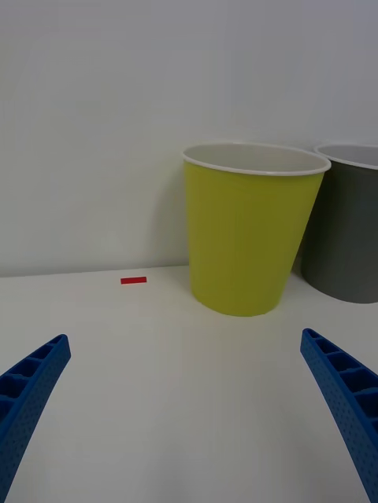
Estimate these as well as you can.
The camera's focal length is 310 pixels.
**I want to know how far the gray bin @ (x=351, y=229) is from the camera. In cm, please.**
46.0

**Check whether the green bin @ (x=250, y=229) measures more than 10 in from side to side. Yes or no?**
no

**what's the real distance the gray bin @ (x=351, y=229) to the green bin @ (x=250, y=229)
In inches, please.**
7.1

